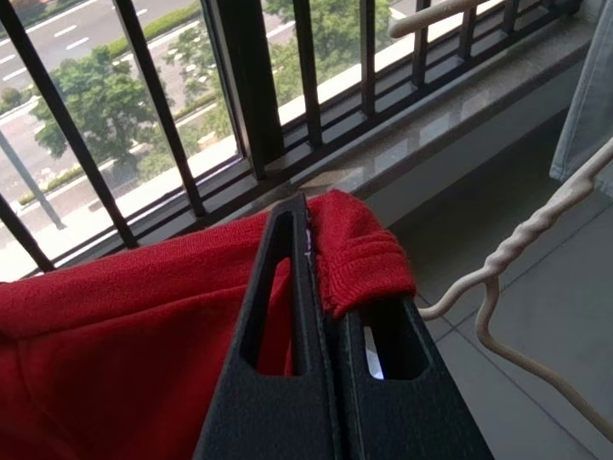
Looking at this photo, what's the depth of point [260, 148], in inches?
39.4 inches
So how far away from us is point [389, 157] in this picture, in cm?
112.8 centimeters
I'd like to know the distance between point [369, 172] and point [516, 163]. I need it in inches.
20.2 inches
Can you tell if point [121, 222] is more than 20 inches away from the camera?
yep
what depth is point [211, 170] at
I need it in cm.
100.2 centimeters
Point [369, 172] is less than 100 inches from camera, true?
yep
